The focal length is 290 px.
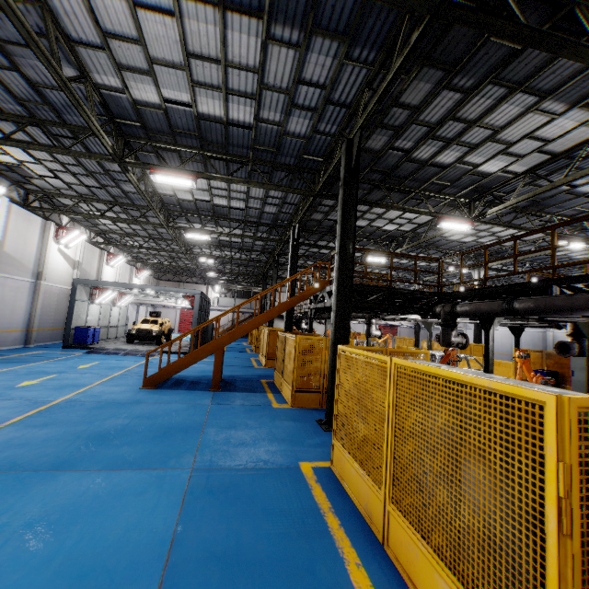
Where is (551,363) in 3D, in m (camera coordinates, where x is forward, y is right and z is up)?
(15.97, 13.95, -3.72)

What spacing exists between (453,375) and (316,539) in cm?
268

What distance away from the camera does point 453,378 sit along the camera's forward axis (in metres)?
2.74

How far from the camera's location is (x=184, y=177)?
1104cm

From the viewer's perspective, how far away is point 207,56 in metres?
7.50

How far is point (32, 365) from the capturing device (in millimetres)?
12586

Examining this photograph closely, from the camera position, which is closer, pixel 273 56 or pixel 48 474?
pixel 48 474

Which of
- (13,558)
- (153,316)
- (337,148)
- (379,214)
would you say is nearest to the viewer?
(13,558)

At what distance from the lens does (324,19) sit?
6.39m

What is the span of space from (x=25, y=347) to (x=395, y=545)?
22709 millimetres

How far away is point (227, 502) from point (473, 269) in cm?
2469

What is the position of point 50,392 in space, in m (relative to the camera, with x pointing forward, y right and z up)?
(8.87, -7.36, -2.95)

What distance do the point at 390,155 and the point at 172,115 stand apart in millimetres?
7836

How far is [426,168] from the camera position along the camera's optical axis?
11789 millimetres

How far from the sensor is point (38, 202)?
18.0m

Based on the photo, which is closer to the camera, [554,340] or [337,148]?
[337,148]

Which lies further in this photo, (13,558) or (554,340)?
(554,340)

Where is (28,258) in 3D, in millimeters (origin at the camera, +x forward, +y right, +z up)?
(17484, -15818, 2158)

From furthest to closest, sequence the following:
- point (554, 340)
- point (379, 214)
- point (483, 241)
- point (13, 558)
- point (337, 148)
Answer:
1. point (554, 340)
2. point (483, 241)
3. point (379, 214)
4. point (337, 148)
5. point (13, 558)

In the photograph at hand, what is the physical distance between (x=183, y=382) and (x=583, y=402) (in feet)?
39.1

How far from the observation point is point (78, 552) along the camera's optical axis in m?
3.12

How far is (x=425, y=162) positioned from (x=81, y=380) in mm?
15189

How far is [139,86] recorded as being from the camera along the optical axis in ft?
28.4
